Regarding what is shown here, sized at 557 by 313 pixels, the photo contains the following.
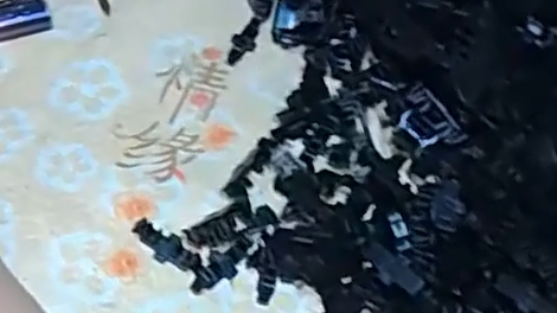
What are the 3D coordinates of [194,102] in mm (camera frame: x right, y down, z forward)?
(-44, -28, 390)

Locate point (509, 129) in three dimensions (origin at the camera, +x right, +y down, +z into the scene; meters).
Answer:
(0.104, -0.013, 0.368)

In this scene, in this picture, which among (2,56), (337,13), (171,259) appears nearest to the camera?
(171,259)

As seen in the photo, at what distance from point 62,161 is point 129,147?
0.03 meters

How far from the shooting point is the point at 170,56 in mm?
404

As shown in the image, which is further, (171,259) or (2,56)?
(2,56)

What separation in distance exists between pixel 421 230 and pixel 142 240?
0.396 ft

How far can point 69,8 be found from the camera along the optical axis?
0.41 metres

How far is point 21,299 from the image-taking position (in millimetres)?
271

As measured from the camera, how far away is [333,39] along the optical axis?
16.25 inches

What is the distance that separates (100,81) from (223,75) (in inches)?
2.60

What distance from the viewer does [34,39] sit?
1.280 ft

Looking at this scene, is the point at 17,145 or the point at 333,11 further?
the point at 333,11

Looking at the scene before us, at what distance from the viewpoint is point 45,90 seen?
0.37 meters

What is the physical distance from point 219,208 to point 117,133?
0.208 ft

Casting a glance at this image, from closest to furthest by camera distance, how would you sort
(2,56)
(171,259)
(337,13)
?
(171,259) → (2,56) → (337,13)

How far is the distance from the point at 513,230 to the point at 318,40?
0.14 m

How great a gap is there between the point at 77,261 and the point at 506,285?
17.7 cm

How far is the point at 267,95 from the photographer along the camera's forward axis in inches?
15.69

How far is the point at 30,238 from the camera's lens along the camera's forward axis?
325 millimetres

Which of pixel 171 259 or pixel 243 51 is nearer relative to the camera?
pixel 171 259

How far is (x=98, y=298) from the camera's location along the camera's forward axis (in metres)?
0.31

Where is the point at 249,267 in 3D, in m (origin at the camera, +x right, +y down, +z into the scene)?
(-0.014, 0.048, 0.336)
